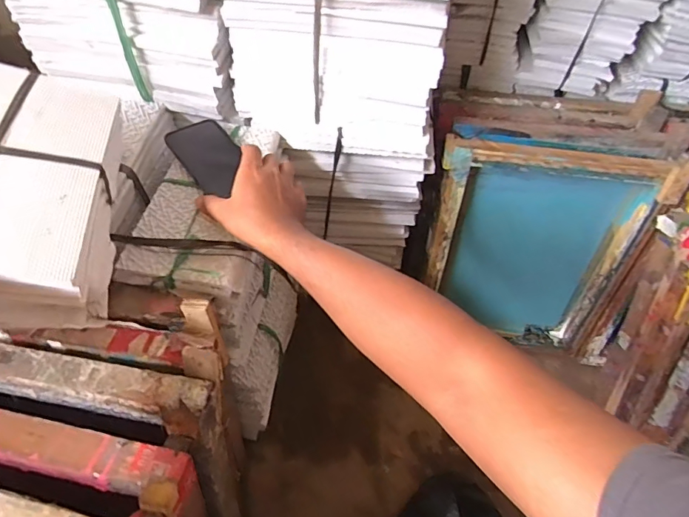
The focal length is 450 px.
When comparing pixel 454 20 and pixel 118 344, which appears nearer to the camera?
pixel 118 344

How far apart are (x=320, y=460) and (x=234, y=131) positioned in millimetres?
587

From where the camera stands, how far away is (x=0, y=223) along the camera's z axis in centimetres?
38.8

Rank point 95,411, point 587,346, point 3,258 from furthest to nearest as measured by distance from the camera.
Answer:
1. point 587,346
2. point 95,411
3. point 3,258

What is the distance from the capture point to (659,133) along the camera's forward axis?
2.345 feet

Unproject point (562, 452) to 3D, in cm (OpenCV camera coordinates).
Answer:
(13.6, 12.1, 27.9)

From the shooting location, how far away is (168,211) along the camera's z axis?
1.836 feet

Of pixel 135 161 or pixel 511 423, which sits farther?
pixel 135 161

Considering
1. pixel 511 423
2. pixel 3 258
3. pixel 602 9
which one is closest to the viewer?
pixel 511 423

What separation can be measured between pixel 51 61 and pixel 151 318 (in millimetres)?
440

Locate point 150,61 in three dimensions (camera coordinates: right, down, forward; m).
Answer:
(-0.275, -0.278, 0.633)

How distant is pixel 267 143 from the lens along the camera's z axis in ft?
2.15

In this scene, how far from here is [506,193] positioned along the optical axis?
74.6 cm

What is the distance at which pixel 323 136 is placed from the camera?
67.5 centimetres

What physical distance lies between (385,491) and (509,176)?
23.03 inches

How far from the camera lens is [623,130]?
0.71 meters

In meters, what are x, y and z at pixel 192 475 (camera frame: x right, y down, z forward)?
(-0.146, 0.208, 0.429)

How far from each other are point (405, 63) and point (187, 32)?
29.5 cm

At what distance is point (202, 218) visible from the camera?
560mm

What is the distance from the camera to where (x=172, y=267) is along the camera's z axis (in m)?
0.51

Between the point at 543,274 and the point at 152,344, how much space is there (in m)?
0.70

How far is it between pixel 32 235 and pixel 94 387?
156 millimetres

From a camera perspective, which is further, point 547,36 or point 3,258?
point 547,36
